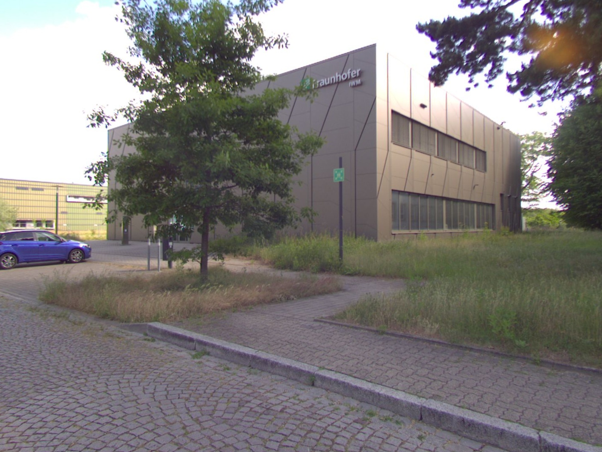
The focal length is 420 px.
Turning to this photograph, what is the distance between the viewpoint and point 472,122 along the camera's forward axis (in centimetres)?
3220

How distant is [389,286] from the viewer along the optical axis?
1051 cm

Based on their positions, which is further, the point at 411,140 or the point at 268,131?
the point at 411,140

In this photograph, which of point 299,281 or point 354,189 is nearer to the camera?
point 299,281

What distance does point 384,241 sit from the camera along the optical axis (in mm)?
18338

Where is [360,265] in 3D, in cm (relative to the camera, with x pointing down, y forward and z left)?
(118, 1327, -184)

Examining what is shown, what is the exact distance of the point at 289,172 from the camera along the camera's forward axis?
977 cm

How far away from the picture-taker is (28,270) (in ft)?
51.7

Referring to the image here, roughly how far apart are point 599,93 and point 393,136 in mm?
14542

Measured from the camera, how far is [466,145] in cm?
3145

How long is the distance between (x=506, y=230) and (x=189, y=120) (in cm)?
3272

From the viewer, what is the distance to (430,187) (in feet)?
85.2

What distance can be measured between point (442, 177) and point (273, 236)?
2013cm

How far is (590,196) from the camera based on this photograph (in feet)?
139

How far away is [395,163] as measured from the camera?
2239 centimetres

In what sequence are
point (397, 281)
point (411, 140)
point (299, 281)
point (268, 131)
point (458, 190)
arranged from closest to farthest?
point (268, 131) → point (299, 281) → point (397, 281) → point (411, 140) → point (458, 190)

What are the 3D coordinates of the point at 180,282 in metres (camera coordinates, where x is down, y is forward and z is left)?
(1.32, 10.13, 2.92)

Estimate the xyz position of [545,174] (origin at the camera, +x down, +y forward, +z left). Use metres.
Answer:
(-5.63, 48.57, -27.15)

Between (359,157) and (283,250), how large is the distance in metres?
6.95

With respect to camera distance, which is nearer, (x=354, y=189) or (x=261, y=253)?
(x=261, y=253)

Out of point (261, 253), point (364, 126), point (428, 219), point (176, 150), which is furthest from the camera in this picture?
point (428, 219)

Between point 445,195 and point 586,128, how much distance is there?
24.9 metres

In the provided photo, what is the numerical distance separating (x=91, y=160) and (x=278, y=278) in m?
5.43
